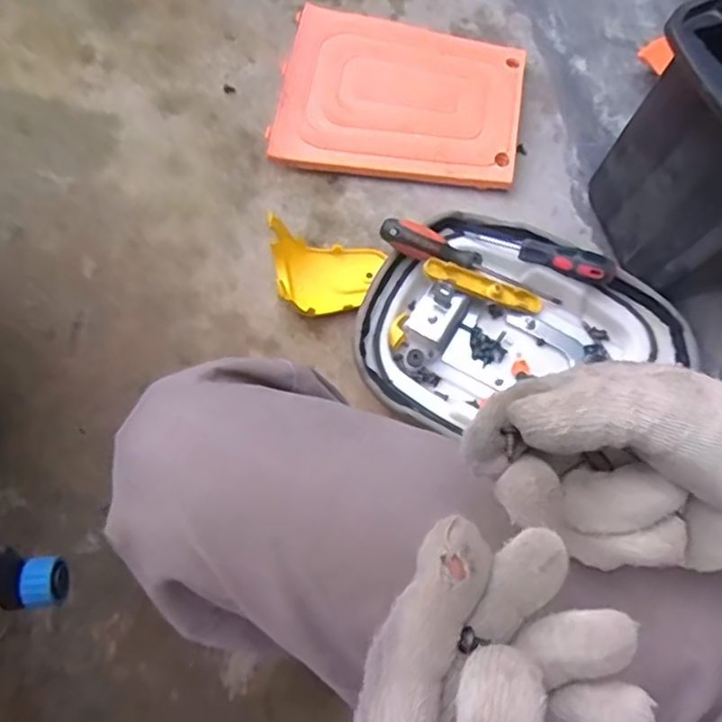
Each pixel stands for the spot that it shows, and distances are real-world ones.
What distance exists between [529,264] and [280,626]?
1.703 feet

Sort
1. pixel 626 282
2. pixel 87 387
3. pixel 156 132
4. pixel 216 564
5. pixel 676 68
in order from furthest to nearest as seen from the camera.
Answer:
pixel 156 132, pixel 87 387, pixel 626 282, pixel 676 68, pixel 216 564

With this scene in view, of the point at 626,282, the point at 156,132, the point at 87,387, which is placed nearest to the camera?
the point at 626,282

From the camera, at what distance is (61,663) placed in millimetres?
690

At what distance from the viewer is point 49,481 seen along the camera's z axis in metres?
0.733

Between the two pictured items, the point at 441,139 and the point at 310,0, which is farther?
the point at 310,0

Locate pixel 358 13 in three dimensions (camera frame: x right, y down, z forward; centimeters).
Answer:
(-0.3, -48.9, 93.3)

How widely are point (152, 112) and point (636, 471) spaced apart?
82.2cm

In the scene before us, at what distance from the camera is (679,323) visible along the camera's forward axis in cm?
68.8

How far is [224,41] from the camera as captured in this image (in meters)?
0.919

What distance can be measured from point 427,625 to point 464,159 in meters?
0.702

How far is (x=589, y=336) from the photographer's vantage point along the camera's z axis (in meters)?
0.723

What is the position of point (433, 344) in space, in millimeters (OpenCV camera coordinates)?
(79, -18, 719)

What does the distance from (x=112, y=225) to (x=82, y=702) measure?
0.545 m

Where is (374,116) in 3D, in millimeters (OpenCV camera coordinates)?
(17, -314, 852)

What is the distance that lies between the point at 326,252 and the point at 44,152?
1.310 ft

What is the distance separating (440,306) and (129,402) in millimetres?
373

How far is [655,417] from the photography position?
240 millimetres

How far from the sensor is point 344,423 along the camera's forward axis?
0.313 m

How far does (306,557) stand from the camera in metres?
0.297

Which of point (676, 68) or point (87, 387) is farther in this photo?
point (87, 387)

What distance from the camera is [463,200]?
0.844m

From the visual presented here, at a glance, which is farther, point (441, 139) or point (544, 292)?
point (441, 139)
